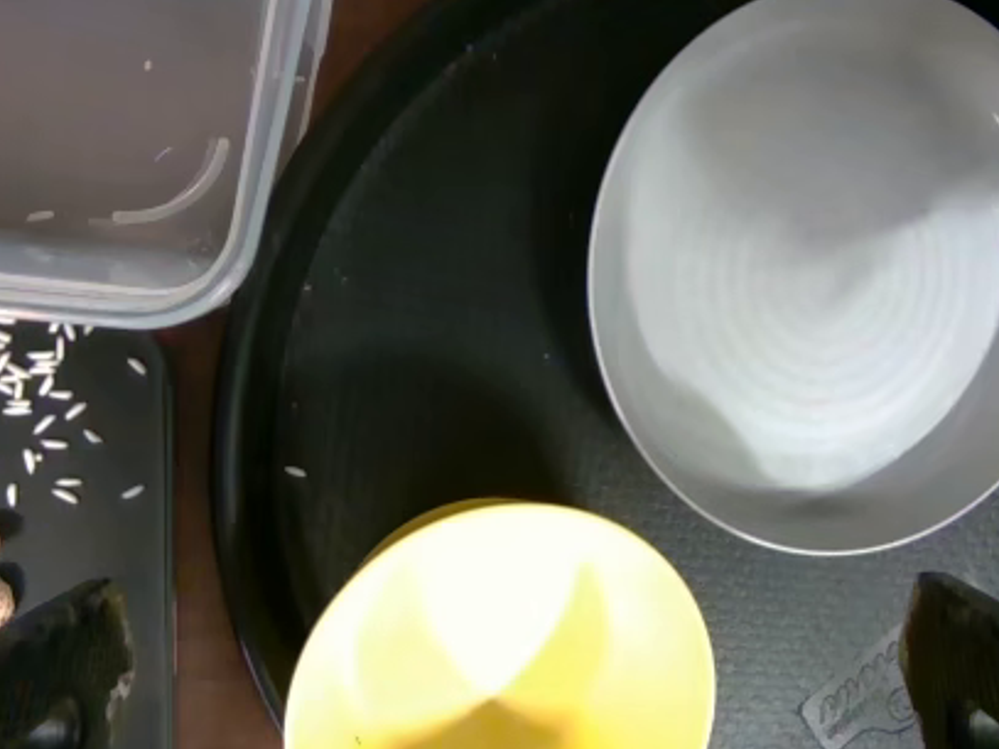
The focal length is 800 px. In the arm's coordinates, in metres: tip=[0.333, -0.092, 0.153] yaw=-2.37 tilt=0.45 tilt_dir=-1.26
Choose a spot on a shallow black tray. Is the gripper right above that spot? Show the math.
Shallow black tray: at (413, 386)
Spot straight below the gripper: (410, 416)
Offset right in the image: about 0.001 m
Offset up in the image: about 0.009 m
Image right, in the arm's axes = (cos(yaw), sin(yaw)) = (cos(-2.37), sin(-2.37)) = (-0.717, -0.697)
Image up, in the arm's axes = (-sin(yaw), cos(yaw)) = (0.697, -0.717)
Move = offset right * image right + offset up * image up = 0.001 * (-0.717, -0.697) + 0.009 * (0.697, -0.717) = (0.006, -0.007) m
New position = tip + move = (0.333, -0.092) + (0.006, -0.007) = (0.339, -0.099) m
Length of the move = sqrt(0.006^2 + (-0.007)^2) = 0.009 m
Lined up (within 0.02 m)? 0.009 < 0.02, so yes
